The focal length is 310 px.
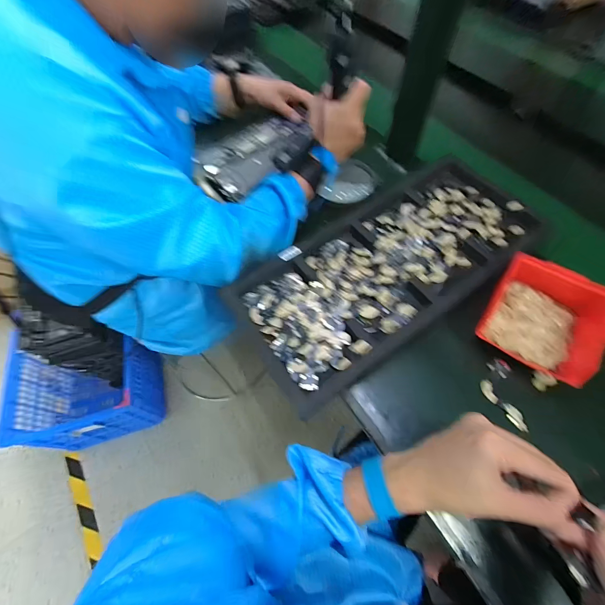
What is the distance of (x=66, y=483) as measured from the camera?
1018 mm

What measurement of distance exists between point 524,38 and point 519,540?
133.7cm

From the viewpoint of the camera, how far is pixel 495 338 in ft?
1.35

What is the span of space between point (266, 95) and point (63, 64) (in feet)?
1.46

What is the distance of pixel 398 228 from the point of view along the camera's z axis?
1.700 ft

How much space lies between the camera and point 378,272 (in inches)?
19.07

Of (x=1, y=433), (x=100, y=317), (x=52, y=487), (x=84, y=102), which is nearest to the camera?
(x=84, y=102)

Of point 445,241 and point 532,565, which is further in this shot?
point 445,241

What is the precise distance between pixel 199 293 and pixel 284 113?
0.42 metres

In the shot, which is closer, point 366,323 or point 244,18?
point 366,323

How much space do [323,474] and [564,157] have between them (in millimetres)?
1055

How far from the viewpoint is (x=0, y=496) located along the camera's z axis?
39.92 inches

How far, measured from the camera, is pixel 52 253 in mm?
408

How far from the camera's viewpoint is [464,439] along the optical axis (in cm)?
26.5

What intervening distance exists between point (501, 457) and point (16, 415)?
1196 mm

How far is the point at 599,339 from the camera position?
1.200 feet

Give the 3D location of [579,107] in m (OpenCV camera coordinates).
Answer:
(0.833, -0.587, 0.936)

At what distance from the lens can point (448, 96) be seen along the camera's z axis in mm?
1158

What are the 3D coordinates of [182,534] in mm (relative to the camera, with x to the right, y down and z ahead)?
(-102, 198, 269)

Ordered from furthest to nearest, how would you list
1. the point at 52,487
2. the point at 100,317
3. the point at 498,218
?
the point at 52,487, the point at 100,317, the point at 498,218

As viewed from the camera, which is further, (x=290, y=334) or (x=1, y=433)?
(x=1, y=433)

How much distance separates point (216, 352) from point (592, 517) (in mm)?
996

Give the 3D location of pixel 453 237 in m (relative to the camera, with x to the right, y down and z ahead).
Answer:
(0.242, -0.105, 0.502)
